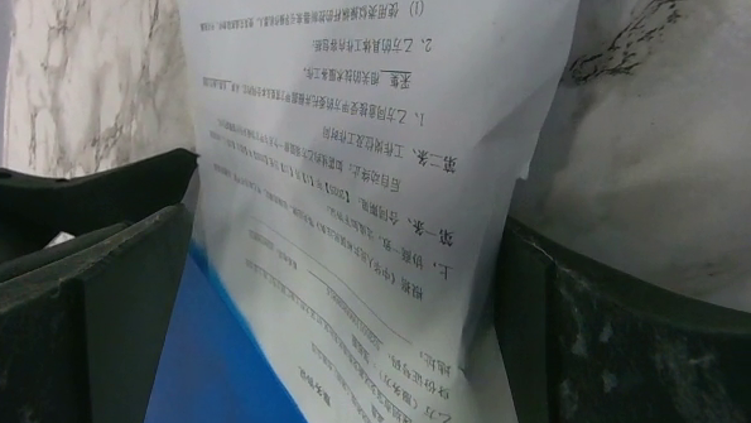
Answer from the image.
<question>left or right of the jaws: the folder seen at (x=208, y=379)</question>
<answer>Left.</answer>
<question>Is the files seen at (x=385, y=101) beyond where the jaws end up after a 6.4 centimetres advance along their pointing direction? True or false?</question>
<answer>False.</answer>
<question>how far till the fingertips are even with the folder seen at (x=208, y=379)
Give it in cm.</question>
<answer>Approx. 1.3 centimetres.</answer>
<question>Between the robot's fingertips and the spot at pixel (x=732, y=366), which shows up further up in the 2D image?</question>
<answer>The robot's fingertips.</answer>
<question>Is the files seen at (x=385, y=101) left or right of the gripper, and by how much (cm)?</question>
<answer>Right 1.6 centimetres.</answer>
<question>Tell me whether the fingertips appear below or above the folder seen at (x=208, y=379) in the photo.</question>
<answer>Above.</answer>
